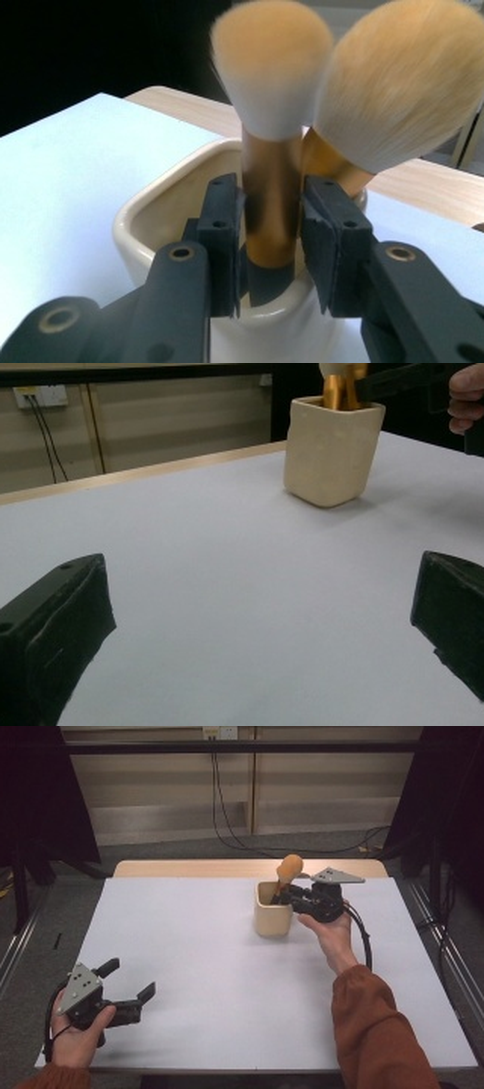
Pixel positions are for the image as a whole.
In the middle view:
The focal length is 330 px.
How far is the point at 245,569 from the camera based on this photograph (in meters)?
0.284

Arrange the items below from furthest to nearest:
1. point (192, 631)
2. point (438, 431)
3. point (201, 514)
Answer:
1. point (438, 431)
2. point (201, 514)
3. point (192, 631)

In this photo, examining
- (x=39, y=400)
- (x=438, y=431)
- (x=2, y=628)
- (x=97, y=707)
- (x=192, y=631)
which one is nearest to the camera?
(x=2, y=628)

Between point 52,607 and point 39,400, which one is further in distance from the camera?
point 39,400

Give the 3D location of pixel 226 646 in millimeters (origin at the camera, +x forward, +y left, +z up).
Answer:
(214, 11, -67)

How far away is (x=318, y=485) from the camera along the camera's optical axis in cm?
36.9

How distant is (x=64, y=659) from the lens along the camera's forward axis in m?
0.069

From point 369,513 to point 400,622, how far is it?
0.172 meters

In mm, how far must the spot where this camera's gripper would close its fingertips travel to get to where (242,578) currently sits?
161

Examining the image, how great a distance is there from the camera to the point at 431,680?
0.201 metres

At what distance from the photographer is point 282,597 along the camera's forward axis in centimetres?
25.5

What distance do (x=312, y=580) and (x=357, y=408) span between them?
208 mm

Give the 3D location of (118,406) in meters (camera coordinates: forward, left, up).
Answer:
(1.383, 0.530, 0.594)

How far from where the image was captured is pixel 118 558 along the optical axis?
28.8 cm

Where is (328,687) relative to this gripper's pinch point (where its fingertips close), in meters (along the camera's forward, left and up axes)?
(0.080, -0.046, -0.076)

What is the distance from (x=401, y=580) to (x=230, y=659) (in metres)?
0.165

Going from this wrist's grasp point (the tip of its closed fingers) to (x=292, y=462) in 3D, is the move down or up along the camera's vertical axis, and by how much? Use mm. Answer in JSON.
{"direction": "up", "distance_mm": 103}

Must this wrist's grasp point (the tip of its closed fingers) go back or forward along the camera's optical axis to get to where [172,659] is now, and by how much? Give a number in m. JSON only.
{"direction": "forward", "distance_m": 0.090}

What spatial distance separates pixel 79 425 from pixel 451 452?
1.305 metres

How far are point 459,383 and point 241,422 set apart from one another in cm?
160.8

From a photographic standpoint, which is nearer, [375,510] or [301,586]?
[301,586]

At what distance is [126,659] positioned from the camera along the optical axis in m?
0.202

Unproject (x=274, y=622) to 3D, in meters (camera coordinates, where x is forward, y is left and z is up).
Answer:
(0.234, -0.023, -0.055)

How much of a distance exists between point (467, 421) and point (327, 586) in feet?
0.780

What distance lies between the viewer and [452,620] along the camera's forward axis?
81mm

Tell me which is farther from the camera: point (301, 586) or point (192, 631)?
point (301, 586)

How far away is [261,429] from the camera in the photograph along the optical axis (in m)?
1.917
